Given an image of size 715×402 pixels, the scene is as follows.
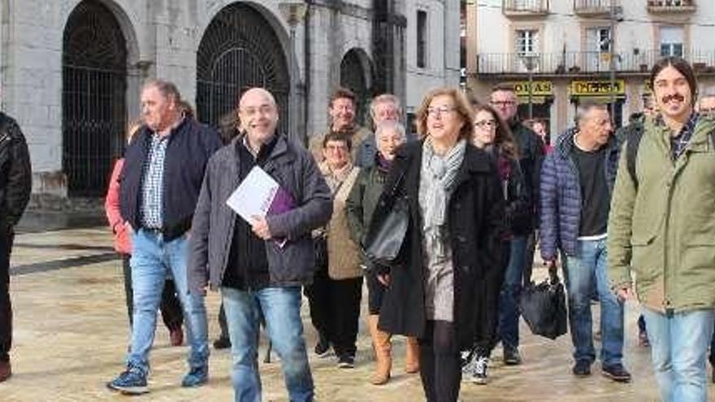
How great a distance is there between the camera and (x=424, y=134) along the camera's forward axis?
6.06 meters

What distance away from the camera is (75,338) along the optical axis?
940 cm

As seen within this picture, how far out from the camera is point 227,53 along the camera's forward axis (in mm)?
27922

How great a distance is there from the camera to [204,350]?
755 cm

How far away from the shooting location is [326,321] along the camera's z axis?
28.6 feet

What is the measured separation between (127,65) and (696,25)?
37.9 metres

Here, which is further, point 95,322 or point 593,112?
point 95,322

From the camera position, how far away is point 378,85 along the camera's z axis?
35.1m

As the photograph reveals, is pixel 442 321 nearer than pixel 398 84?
Yes

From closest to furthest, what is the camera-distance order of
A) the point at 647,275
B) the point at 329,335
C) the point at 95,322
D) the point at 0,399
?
the point at 647,275
the point at 0,399
the point at 329,335
the point at 95,322

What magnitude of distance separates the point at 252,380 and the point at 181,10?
2017 centimetres

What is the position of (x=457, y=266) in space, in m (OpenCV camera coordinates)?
(0.50, 0.33, 5.68)

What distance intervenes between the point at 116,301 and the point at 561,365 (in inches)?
202

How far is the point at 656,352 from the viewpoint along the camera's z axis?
17.8ft

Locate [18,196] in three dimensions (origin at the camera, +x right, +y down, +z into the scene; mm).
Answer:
(-2237, -32, 7539)

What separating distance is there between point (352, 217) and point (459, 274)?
2204 mm

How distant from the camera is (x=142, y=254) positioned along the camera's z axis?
292 inches

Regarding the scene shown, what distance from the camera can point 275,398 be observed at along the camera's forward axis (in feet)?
23.7

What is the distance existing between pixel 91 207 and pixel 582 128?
17256 millimetres

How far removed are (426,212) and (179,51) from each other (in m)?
20.2

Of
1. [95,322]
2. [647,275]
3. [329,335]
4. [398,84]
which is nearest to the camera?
[647,275]

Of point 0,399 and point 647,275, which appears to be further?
point 0,399

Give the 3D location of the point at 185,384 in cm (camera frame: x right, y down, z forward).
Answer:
(-113, 121, 753)
